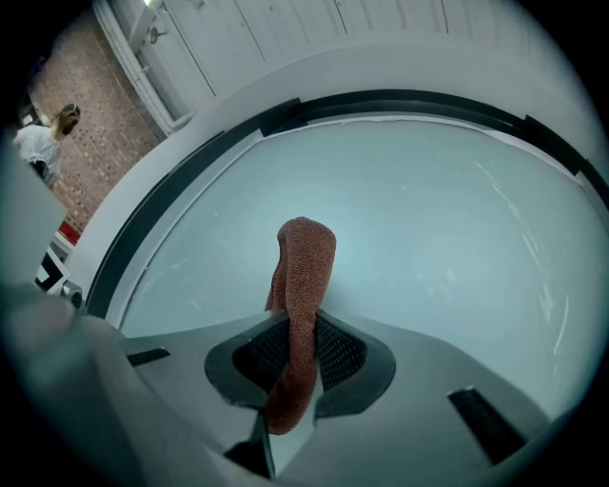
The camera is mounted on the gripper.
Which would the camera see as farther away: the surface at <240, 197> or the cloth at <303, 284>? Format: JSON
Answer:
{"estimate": "surface at <240, 197>"}
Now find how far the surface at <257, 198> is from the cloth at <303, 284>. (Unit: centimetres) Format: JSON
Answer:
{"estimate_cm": 22.5}
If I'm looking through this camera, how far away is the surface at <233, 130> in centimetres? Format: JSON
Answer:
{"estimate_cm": 46.6}
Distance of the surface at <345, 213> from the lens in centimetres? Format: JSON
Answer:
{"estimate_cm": 17.8}
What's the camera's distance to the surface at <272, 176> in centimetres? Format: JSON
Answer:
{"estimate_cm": 30.4}
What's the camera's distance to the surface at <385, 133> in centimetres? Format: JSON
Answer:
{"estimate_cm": 28.9}
